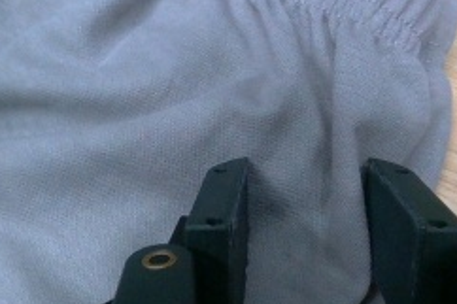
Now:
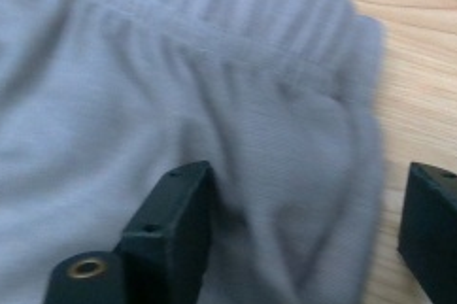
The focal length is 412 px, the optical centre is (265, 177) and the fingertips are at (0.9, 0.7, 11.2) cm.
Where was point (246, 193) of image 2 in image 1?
[335, 126]
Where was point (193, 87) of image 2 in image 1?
[291, 32]
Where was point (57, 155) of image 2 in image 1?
[160, 81]
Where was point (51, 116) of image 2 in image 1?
[155, 45]
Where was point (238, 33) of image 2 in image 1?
out of view
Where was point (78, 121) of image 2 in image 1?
[180, 53]
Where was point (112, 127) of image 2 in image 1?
[211, 62]
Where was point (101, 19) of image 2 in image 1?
out of view
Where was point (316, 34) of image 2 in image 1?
out of view
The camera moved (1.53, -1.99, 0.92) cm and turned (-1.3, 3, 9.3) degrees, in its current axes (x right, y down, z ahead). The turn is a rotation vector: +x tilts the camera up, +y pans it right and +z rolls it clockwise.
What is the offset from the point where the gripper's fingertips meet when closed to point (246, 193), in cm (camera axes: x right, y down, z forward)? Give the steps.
Match in image 1: (335, 126)
Lens distortion: small
With the camera's turn undone = (335, 126) rotated by (1.3, -3, -9.3) degrees = (303, 108)
Parallax in y = 108 - 193 = -85 px
Pixels from centre = 108 - 177 = -69 px
Depth = (focal length * move down - pixels from centre * move ahead) / parallax = (412 * (-1.99) - (-69) * 0.92) / (-85) = (-819.88 - (-63.48)) / (-85) = -756.4 / (-85) = 8.9 cm
Right of the camera = (x - centre x) * depth / focal length = (246 - 265) * 8.9 / 412 = -0.4 cm
Down from the camera = (y - centre y) * depth / focal length = (193 - 177) * 8.9 / 412 = 0.3 cm
From the fingertips = (right, down, depth) - fingertips = (-0.4, 0.3, 8.9) - (0.9, 0.7, 11.2) = (-1.3, -0.4, -2.3) cm
Would the fingertips close on that exact spot? maybe
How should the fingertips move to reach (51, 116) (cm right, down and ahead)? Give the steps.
Match in image 1: (155, 45)
Lens distortion: small
With the camera's turn undone = (155, 45) rotated by (1.3, -3, -9.3) degrees = (109, 54)
Parallax in y = 54 - 116 = -62 px
Pixels from centre = 54 - 177 = -123 px
Depth = (focal length * move down - pixels from centre * move ahead) / parallax = (412 * (-1.99) - (-123) * 0.92) / (-62) = (-819.88 - (-113.16)) / (-62) = -706.72 / (-62) = 11.4 cm
Right of the camera = (x - centre x) * depth / focal length = (51 - 265) * 11.4 / 412 = -5.9 cm
Down from the camera = (y - centre y) * depth / focal length = (116 - 177) * 11.4 / 412 = -1.7 cm
From the fingertips = (right, down, depth) - fingertips = (-5.9, -1.7, 11.4) - (0.9, 0.7, 11.2) = (-6.8, -2.4, 0.2) cm
Would the fingertips close on that exact spot? no
